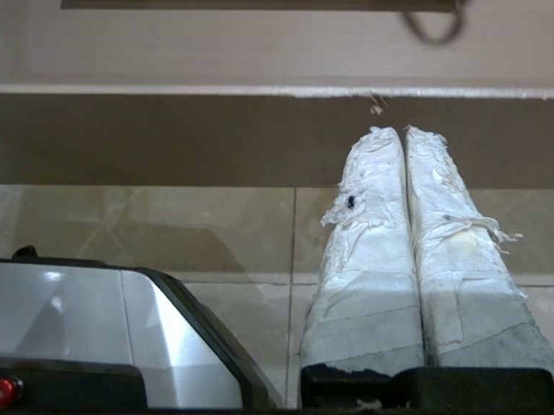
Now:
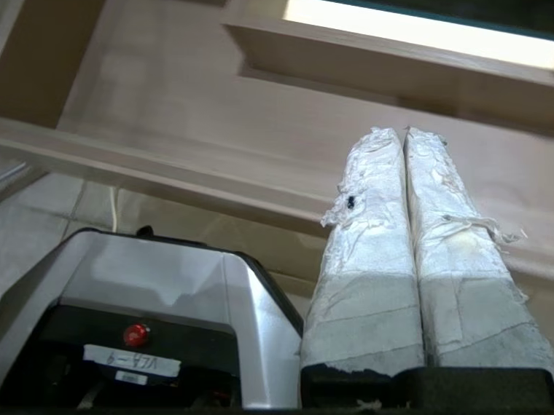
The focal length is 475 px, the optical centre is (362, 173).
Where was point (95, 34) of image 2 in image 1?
out of view
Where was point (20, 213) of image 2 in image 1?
out of view
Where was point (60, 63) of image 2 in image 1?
out of view
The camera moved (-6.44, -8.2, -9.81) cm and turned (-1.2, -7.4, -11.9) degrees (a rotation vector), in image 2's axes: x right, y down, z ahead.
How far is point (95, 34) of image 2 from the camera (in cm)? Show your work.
In image 1: out of view, so can't triangulate
Depth by eye ≈ 66.2 cm
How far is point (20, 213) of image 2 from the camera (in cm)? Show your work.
In image 1: out of view, so can't triangulate
Depth by eye ≈ 86.5 cm
